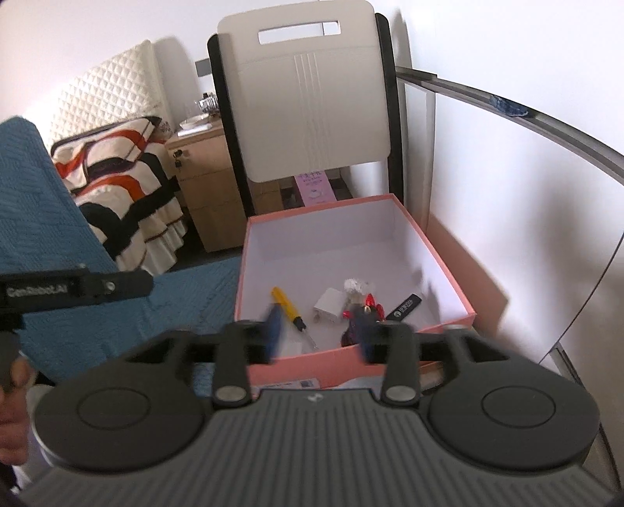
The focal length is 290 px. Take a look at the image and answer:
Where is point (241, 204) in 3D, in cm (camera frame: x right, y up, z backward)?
(-31.1, 14.8, -117.4)

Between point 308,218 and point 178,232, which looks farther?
point 178,232

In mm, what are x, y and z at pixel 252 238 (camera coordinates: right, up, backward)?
(-122, 3, -550)

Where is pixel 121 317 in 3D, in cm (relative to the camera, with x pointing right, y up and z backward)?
(-45.3, -18.0, -54.5)

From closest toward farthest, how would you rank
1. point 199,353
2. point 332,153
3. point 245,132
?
point 199,353, point 245,132, point 332,153

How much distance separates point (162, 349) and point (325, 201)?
131.0cm

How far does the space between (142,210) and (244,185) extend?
540 mm

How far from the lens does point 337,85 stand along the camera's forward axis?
0.48 meters

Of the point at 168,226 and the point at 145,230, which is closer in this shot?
the point at 145,230

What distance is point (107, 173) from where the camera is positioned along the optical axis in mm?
869

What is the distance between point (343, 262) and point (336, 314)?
160 mm

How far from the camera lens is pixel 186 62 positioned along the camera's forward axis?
1.13 metres

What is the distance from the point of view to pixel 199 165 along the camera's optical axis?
3.410 ft

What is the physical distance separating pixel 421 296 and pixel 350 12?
0.54m

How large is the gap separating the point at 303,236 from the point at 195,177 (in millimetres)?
692

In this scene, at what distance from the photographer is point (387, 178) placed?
2.023 ft

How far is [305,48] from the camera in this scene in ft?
1.44

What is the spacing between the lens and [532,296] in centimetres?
28.4

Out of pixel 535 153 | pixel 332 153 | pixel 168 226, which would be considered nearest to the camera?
pixel 535 153

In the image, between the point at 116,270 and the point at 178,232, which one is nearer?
the point at 116,270

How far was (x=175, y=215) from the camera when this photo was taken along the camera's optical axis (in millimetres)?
1052

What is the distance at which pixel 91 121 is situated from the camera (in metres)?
1.06

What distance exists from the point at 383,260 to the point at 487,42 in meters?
0.45
